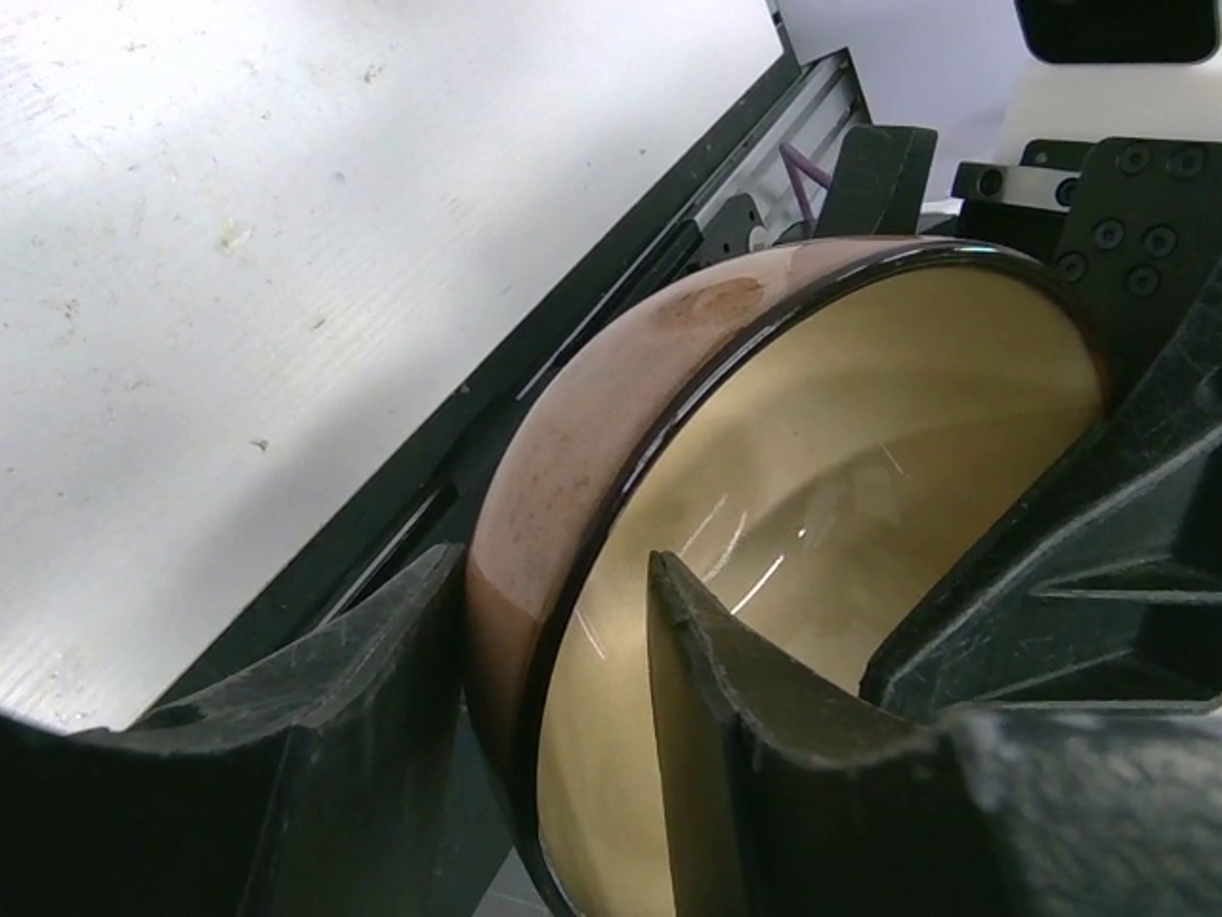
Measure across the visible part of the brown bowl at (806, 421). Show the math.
Actual size ≈ 9.9 cm
Edge pixels: (500, 776), (960, 241)
Size in pixels = √((960 - 500)² + (776 - 241)²) = 706 px
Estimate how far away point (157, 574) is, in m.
0.26
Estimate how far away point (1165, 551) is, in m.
0.15
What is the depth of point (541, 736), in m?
0.12
